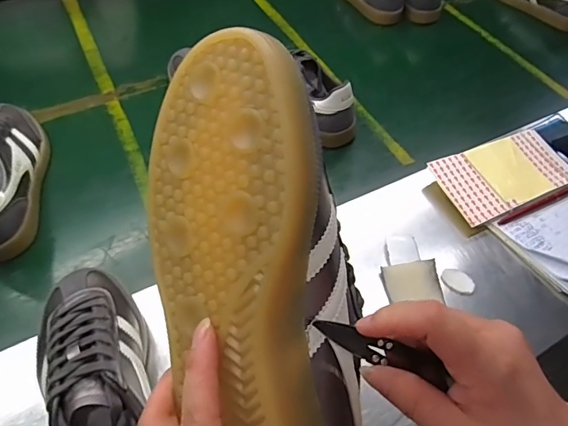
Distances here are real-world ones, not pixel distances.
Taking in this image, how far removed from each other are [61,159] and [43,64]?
740mm

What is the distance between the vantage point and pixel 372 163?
657 mm

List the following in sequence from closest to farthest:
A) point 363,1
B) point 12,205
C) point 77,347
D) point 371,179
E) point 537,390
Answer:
point 537,390
point 77,347
point 12,205
point 371,179
point 363,1

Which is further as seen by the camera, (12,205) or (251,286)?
(12,205)

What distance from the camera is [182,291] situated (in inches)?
9.60

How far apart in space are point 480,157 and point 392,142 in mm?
139

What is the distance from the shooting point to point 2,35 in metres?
1.197

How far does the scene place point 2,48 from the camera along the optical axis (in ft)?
3.939

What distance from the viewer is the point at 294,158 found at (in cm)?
20.1

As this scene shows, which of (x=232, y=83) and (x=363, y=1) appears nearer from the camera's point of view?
(x=232, y=83)

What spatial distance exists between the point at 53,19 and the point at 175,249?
125.3 centimetres

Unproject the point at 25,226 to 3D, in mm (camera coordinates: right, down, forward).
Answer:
(-311, 15, 590)

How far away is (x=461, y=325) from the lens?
20.6 cm

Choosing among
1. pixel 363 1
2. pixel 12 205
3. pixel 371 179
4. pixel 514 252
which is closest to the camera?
pixel 514 252

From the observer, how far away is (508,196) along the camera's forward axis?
54.8cm

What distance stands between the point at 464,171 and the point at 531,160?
106 mm

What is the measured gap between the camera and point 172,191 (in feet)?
0.806

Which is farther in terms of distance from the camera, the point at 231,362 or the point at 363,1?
the point at 363,1

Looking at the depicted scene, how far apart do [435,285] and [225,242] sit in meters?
0.340

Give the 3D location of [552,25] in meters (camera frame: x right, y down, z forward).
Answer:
(0.557, -0.389, 0.857)

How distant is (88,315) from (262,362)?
0.274m

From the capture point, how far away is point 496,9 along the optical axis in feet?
3.086

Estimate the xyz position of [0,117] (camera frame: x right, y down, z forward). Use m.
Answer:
(-0.379, -0.132, 0.651)
